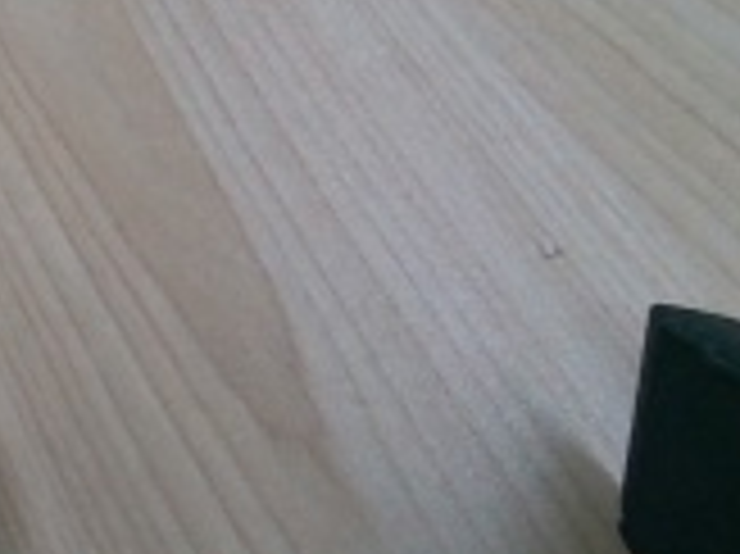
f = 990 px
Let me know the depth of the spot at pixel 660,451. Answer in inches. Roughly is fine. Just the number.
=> 3
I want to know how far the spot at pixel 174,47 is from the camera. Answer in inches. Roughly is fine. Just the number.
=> 5
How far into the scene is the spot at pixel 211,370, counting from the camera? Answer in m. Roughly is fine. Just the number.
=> 0.11
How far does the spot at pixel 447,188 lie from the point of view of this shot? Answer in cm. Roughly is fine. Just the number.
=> 13
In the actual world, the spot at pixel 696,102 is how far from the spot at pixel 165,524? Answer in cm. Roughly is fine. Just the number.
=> 9
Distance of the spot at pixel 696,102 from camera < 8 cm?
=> no
